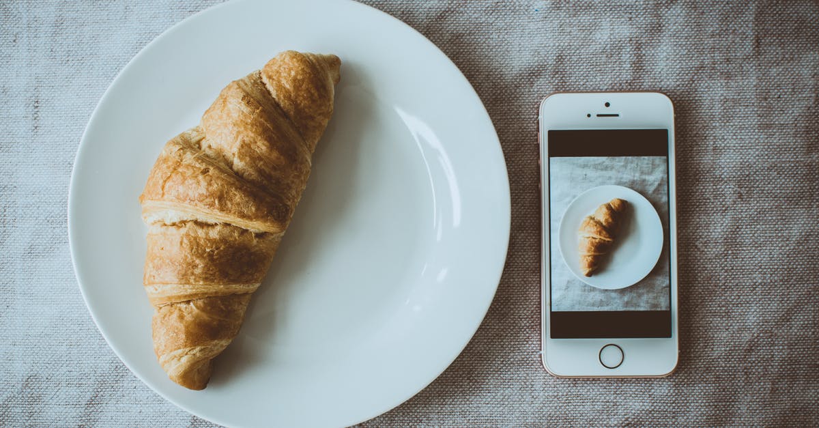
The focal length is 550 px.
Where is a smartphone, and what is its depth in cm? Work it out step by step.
Location: (619, 255)
Endpoints: (607, 93), (611, 375)
Apparent size = √((611 − 607)² + (375 − 93)²) = 282 px
True size ≈ 12.9 cm
Depth = focal length × true size / apparent size = 550 × 12.9 / 282 = 25.2 cm
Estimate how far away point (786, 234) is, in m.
0.26
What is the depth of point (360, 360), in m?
0.25
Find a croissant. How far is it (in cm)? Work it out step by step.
Location: (228, 206)
Endpoints: (161, 366), (294, 53)
Apparent size = √((294 − 161)² + (366 − 53)²) = 340 px
True size ≈ 13.6 cm
Depth = focal length × true size / apparent size = 550 × 13.6 / 340 = 22.0 cm
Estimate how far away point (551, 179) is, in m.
0.25
